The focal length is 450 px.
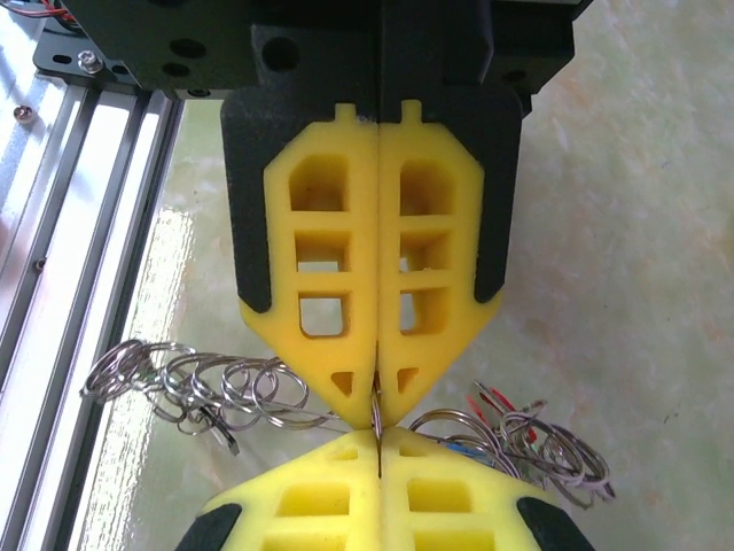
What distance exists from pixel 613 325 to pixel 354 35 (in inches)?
11.22

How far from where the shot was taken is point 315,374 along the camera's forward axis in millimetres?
87

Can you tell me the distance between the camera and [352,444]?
83mm

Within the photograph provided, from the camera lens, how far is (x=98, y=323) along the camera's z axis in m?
0.247

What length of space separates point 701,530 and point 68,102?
468 millimetres

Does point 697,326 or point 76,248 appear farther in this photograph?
point 697,326

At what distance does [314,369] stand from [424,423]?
18.5 centimetres

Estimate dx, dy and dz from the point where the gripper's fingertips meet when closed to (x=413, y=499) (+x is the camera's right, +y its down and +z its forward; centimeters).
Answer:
(0.5, 0.0, -2.1)

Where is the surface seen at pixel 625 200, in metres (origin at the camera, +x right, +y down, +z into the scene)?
(0.189, -0.056, 0.328)

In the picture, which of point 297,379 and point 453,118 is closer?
point 453,118

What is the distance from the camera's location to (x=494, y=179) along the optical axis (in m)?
0.082

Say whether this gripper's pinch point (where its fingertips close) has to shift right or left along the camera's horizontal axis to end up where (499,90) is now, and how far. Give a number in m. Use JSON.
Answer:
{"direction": "right", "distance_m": 0.021}

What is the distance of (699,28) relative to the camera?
0.399 metres

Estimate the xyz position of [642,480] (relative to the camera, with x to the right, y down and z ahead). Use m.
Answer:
(0.165, 0.124, 0.268)

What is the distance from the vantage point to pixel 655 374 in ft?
0.952

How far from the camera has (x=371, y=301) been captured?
0.084 metres

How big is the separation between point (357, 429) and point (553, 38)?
97 mm

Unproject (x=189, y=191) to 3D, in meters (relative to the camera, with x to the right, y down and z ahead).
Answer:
(-0.112, -0.053, 0.275)

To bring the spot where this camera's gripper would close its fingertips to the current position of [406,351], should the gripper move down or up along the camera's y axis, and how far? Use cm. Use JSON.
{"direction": "up", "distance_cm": 2.2}

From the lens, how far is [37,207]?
0.258m

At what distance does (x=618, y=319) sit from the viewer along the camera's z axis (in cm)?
29.8

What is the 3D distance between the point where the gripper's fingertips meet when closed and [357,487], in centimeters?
2.5

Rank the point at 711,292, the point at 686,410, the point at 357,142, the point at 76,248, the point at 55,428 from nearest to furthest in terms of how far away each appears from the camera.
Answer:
the point at 357,142
the point at 55,428
the point at 76,248
the point at 686,410
the point at 711,292

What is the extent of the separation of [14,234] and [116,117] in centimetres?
9.3

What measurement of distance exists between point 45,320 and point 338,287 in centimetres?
23.6

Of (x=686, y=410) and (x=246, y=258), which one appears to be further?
(x=686, y=410)

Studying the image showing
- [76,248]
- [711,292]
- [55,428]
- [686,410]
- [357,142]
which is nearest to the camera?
[357,142]
